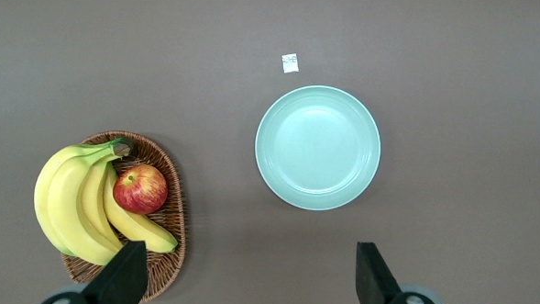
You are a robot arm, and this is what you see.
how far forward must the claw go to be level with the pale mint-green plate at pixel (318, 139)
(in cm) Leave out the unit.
41.6
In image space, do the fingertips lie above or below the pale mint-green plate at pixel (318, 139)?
below
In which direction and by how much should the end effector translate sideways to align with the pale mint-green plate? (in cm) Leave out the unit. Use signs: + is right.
8.0
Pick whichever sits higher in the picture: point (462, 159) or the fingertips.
point (462, 159)
